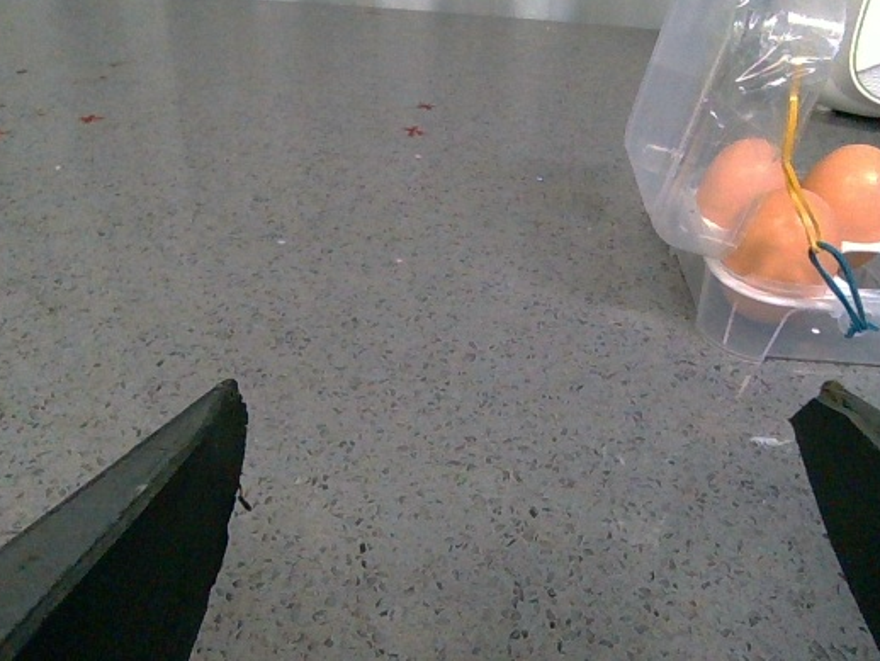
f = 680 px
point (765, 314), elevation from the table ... 0.9 inches
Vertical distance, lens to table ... 6.7 inches
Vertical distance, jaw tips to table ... 3.9 inches
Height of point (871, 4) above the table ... 3.5 inches
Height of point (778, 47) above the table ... 4.6 inches
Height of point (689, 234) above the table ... 1.6 inches
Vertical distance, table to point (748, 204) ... 2.1 inches
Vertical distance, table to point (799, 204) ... 2.4 inches
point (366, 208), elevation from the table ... 0.0 inches
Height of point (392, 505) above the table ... 0.0 inches
